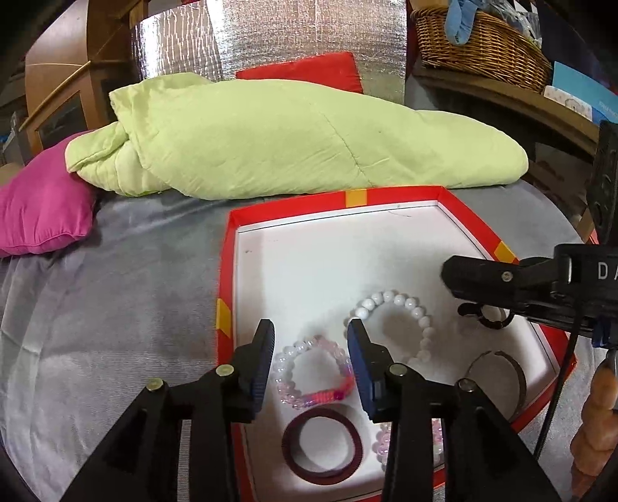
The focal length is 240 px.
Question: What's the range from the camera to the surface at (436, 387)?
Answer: I'd say 6.6 cm.

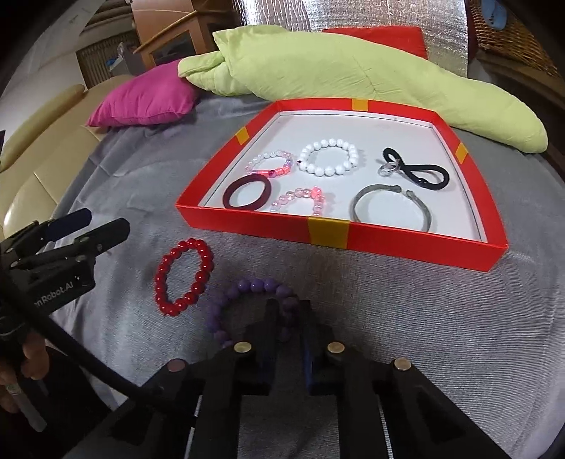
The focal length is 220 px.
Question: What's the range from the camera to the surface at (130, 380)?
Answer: I'd say 11.8 cm.

